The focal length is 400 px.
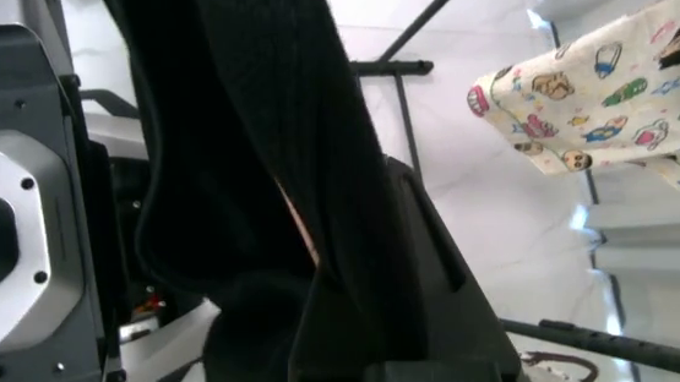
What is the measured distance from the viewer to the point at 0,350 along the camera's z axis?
0.789 feet

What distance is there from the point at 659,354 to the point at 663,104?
33.9cm

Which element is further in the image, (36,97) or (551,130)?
(551,130)

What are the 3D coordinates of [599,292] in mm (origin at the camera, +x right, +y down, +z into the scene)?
(876, 340, 1311)

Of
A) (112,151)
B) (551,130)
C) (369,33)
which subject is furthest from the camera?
(369,33)

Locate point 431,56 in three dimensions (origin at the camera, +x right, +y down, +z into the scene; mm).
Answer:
(292, -429, 1233)

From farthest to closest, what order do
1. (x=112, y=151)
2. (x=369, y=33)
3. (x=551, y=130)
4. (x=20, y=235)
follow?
(x=369, y=33)
(x=112, y=151)
(x=551, y=130)
(x=20, y=235)

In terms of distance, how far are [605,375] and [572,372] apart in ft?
2.605

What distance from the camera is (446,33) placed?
4.132 feet

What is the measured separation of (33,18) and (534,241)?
53.23 inches

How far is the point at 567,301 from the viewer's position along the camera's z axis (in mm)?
1284

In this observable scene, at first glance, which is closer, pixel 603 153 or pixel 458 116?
pixel 603 153

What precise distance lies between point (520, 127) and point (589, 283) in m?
1.026

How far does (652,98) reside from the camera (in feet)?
1.550

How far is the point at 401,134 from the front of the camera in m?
1.159

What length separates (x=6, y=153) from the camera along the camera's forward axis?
0.810 ft

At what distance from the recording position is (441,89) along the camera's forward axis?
4.033 ft

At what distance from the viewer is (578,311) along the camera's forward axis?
129.2 centimetres

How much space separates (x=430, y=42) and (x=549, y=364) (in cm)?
95.9

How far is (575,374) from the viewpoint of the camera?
2.257ft

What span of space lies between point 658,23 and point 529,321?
3.429ft

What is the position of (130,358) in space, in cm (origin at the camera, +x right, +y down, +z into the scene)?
(-34.0, 27.1, 64.2)

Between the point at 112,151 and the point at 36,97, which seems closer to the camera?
the point at 36,97
